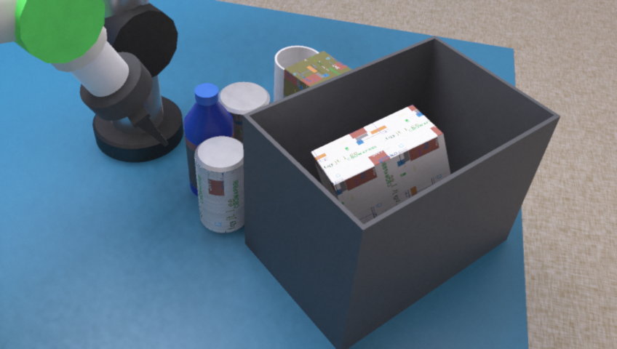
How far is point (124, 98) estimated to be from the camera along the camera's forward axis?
716 millimetres

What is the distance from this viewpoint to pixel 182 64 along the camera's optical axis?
111.8 centimetres

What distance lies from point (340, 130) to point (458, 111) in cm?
16.4

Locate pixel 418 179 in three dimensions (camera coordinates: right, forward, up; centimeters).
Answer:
(12.2, 69.0, -0.5)

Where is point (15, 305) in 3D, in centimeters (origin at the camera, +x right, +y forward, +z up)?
(-34.9, 74.5, -15.6)

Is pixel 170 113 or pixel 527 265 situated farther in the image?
pixel 527 265

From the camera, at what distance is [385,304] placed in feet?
2.36

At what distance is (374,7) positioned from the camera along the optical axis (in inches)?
109.78

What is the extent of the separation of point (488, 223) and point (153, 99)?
495 millimetres

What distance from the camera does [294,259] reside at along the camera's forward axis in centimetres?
72.3

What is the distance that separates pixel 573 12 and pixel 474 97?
93.80 inches

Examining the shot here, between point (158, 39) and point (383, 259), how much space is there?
42.6 centimetres

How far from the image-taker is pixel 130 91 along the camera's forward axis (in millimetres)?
717

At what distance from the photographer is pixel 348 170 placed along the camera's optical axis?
66.3 centimetres

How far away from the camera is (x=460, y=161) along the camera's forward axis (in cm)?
86.9

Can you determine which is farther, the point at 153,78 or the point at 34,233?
the point at 153,78

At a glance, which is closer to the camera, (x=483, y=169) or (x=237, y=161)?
(x=483, y=169)
